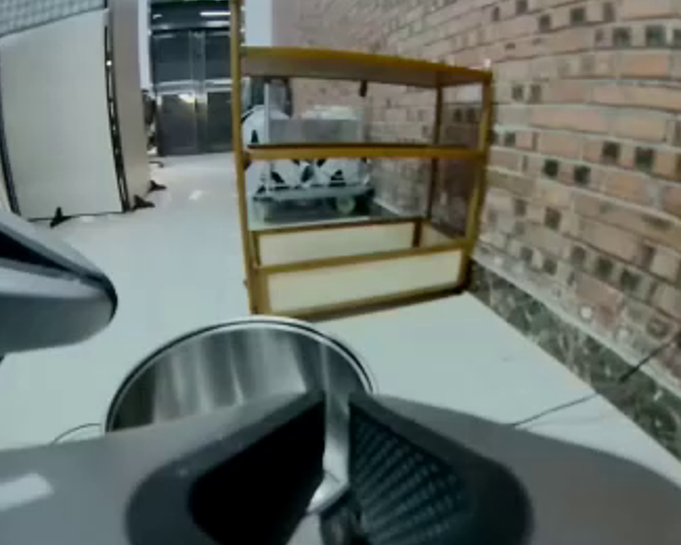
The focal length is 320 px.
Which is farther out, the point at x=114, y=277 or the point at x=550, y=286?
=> point at x=114, y=277
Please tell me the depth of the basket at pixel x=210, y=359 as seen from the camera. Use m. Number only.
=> 0.35
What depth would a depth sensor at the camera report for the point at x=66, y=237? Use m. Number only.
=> 1.42
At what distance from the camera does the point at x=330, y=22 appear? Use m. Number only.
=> 1.92
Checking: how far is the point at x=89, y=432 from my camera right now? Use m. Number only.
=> 0.50
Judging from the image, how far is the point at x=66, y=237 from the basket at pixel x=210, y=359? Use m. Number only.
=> 1.77
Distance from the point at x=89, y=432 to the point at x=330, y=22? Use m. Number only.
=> 2.63
